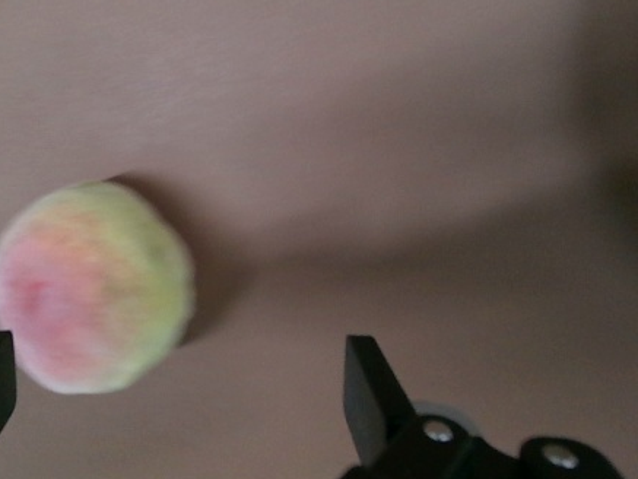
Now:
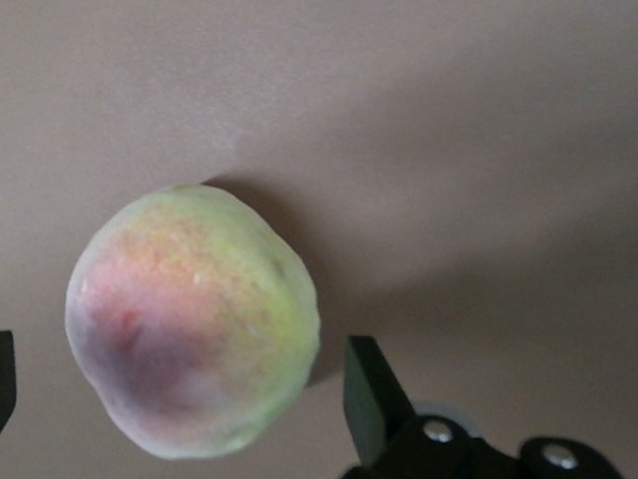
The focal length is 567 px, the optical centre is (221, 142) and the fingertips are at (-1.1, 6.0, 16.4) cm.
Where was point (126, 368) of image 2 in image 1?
[32, 325]
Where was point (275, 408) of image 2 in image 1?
[147, 358]
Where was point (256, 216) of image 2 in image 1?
[144, 211]
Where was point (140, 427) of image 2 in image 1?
[43, 369]
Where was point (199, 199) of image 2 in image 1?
[98, 196]
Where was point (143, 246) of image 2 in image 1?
[50, 233]
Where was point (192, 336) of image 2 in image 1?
[83, 302]
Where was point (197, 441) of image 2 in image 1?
[85, 380]
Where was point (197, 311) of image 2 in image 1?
[88, 284]
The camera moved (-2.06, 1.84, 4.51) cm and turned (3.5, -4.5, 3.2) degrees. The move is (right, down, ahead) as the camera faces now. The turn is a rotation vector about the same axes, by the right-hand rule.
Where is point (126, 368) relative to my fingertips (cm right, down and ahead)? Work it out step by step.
Match in image 1: (32, 325)
Lens distortion: small
With the camera's turn undone = (32, 325) rotated by (-3.5, 4.5, -3.2) degrees = (88, 369)
Shift in x = 88 - 126 = -38 px
Pixels from centre = 88 - 221 = -133 px
Depth = (focal length × move right - pixels from centre × move ahead) / shift = (567 × (-2.06) - (-133) × 4.51) / (-38) = (-1168.02 - (-599.83)) / (-38) = -568.19 / (-38) = 15.0 cm
Right of the camera = (x - centre x) × depth / focal length = (126 - 221) × 15.0 / 567 = -2.5 cm
Down from the camera = (y - centre y) × depth / focal length = (368 - 142) × 15.0 / 567 = 6.0 cm
Offset = (right, down, depth) - fingertips = (-2.5, 6.0, 15.0) - (-1.1, 6.0, 16.4) = (-1.4, 0.0, -1.4) cm
If I closed now, would that point be between the fingertips? yes
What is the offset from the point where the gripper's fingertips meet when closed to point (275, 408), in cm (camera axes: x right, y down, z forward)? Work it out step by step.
Match in image 1: (147, 358)
Lens distortion: small
With the camera's turn undone = (147, 358) rotated by (-3.5, 4.5, -3.2) degrees = (204, 400)
Shift in x = 204 - 275 = -71 px
Pixels from centre = 204 - 221 = -17 px
Depth = (focal length × move right - pixels from centre × move ahead) / shift = (567 × (-2.06) - (-17) × 4.51) / (-71) = (-1168.02 - (-76.67)) / (-71) = -1091.35 / (-71) = 15.4 cm
Right of the camera = (x - centre x) × depth / focal length = (275 - 221) × 15.4 / 567 = 1.5 cm
Down from the camera = (y - centre y) × depth / focal length = (408 - 142) × 15.4 / 567 = 7.2 cm
Offset = (right, down, depth) - fingertips = (1.5, 7.2, 15.4) - (-1.1, 6.0, 16.4) = (2.6, 1.2, -1.0) cm
If I closed now, would that point be between the fingertips? maybe
